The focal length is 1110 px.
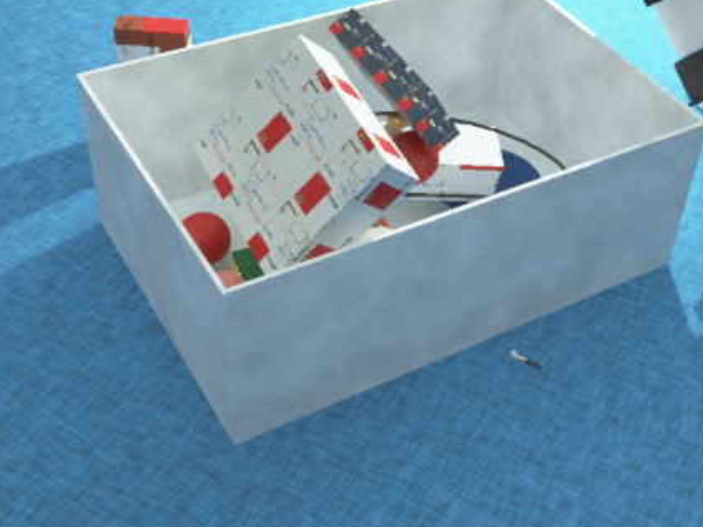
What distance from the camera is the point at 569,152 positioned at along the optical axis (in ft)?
4.906

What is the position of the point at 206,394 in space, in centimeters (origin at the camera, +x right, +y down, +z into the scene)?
(-15.5, 14.1, 120.7)

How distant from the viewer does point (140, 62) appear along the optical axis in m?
1.296

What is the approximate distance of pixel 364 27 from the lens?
1297mm

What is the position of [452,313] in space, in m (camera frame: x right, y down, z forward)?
(0.112, 0.055, 1.217)

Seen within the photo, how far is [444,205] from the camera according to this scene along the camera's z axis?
1.457 meters

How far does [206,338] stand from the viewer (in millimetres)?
1125

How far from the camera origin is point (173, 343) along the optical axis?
1.271 metres

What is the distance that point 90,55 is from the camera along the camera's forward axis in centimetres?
170.1

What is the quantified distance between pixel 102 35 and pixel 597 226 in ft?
2.899

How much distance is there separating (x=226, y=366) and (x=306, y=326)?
0.087 metres

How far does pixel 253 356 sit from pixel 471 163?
438 millimetres

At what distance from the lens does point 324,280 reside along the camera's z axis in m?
1.075
